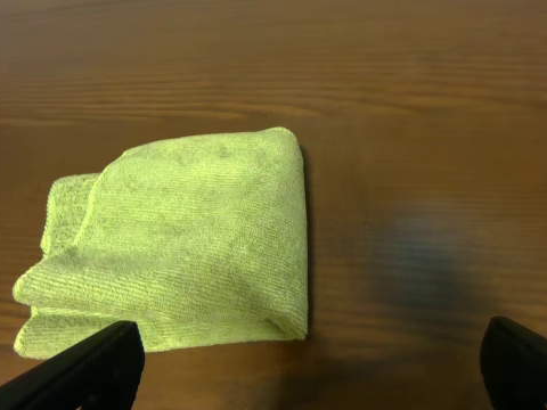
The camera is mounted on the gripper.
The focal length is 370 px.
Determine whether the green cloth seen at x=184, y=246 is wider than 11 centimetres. Yes
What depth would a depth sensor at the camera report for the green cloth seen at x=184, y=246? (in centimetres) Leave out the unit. 18.8
